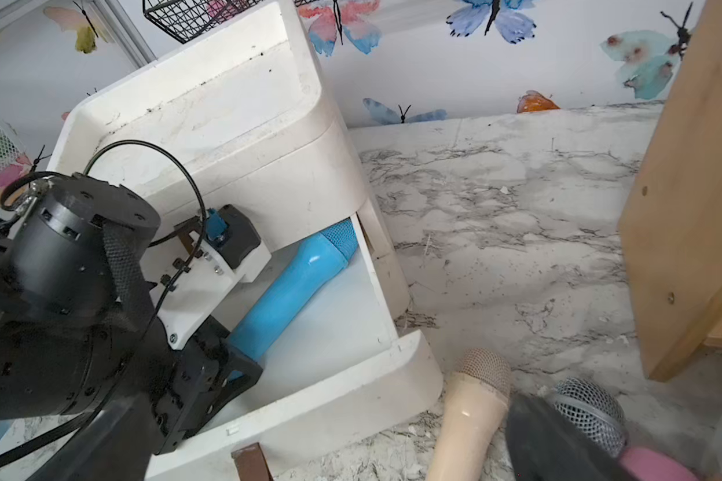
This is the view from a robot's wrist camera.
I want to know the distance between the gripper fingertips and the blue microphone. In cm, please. About 23.2 centimeters.
